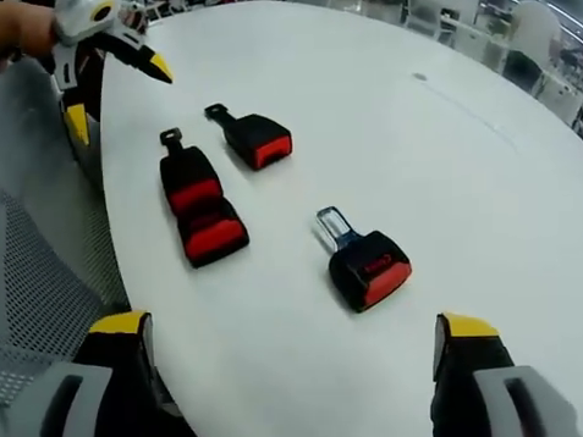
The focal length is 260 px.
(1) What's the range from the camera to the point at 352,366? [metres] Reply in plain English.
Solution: Its depth is about 0.155 meters.
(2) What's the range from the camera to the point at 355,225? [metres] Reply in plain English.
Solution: Its depth is about 0.233 meters.
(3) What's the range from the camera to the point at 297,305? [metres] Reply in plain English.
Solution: Its depth is about 0.184 meters.
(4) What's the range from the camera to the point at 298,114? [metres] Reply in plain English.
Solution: Its depth is about 0.348 meters.
